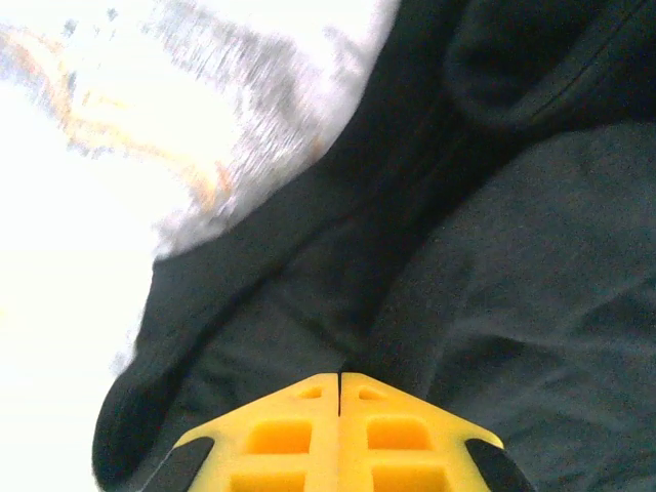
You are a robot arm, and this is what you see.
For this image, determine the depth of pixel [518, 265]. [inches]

Depth: 4.9 inches.

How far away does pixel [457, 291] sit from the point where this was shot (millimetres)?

It's about 116 millimetres away.

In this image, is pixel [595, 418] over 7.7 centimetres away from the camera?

yes

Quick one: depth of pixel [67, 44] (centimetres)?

The depth is 11.3 centimetres.

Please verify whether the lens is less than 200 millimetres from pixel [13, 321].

yes

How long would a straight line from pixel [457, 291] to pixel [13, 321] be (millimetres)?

It comes to 155 millimetres.

